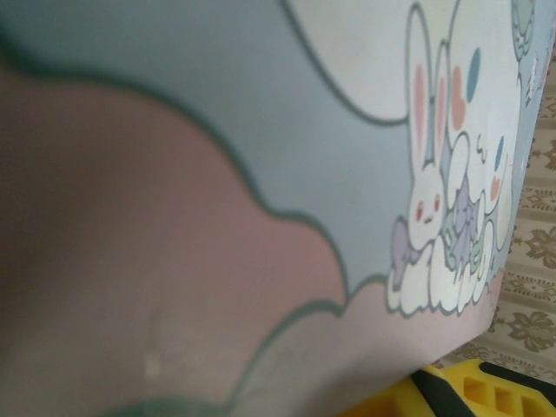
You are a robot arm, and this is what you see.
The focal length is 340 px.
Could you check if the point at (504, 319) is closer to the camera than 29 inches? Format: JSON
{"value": true}

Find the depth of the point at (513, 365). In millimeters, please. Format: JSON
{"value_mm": 552}

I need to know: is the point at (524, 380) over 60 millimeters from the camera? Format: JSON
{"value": true}

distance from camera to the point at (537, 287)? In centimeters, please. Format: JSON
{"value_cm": 53.3}

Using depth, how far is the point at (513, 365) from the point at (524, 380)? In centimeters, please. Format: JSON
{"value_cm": 52.0}

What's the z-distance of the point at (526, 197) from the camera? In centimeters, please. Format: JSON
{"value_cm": 53.4}

